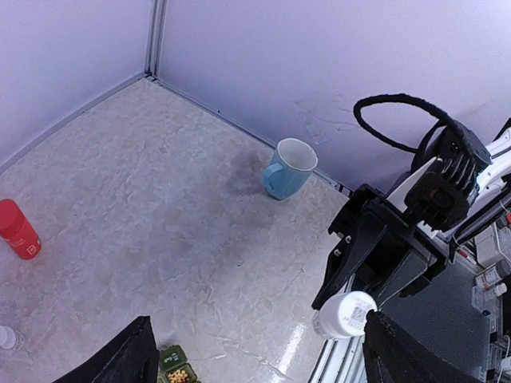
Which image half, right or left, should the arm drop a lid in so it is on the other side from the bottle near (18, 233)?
right
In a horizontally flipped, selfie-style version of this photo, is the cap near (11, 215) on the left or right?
right
